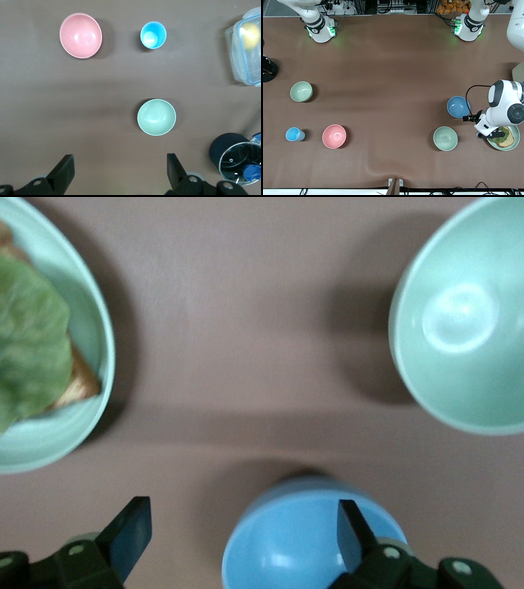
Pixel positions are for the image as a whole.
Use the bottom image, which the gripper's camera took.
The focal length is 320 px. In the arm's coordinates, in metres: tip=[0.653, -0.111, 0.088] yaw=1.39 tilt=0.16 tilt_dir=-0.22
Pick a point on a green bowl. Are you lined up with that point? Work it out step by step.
Green bowl: at (467, 320)
Spot straight below the gripper: (252, 443)
Gap right in the image ≈ 0.152 m
Gap up in the image ≈ 0.095 m
Image right, in the arm's axes = (cos(yaw), sin(yaw)) = (cos(1.39), sin(1.39)) = (0.180, 0.984)
Image up, in the arm's axes = (-sin(yaw), cos(yaw)) = (-0.984, 0.180)
Move = gap right · image right + gap up · image up = 0.152 · (0.180, 0.984) + 0.095 · (-0.984, 0.180) = (-0.066, 0.167) m
Goal = tip + move = (0.653, -0.111) + (-0.066, 0.167) = (0.587, 0.056) m
Length of the move = √((-0.066)² + 0.167²) = 0.180 m
Lined up (within 0.02 m)? 0.180 ≥ 0.02, so no
